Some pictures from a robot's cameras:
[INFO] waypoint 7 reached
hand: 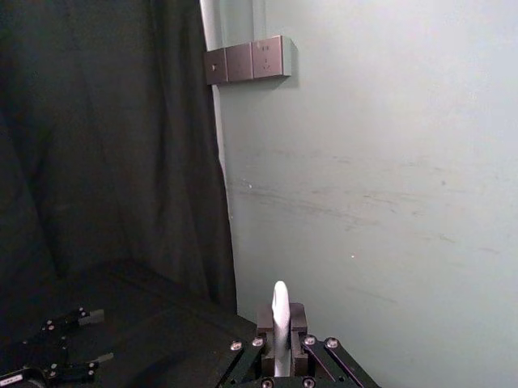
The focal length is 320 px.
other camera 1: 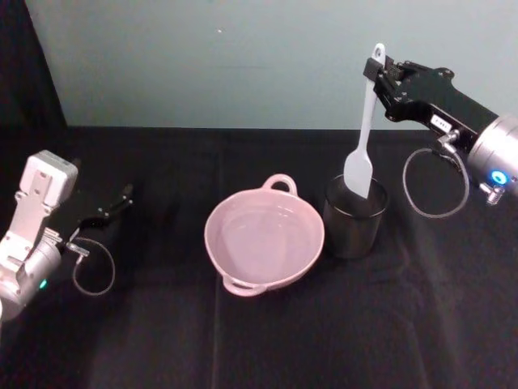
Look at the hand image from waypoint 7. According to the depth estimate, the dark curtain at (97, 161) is 84cm from the camera.
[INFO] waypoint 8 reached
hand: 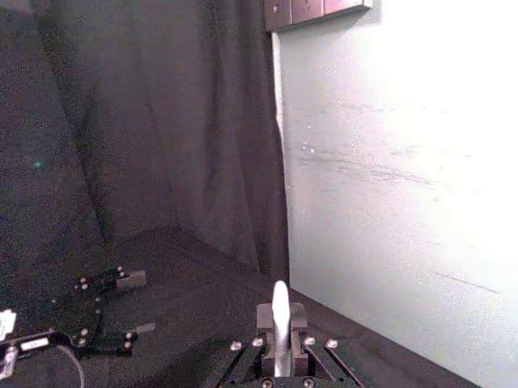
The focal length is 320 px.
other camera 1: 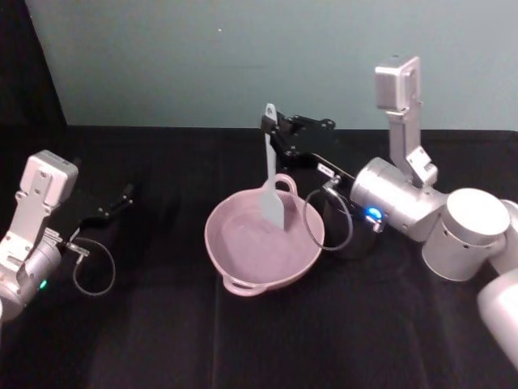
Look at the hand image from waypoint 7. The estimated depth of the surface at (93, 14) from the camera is 75cm.
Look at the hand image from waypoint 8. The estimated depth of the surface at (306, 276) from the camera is 96cm.
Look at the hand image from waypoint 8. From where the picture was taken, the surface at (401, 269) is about 72cm away.
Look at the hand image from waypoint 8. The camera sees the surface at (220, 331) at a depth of 46cm.
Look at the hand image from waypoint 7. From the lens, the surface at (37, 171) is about 76cm away.
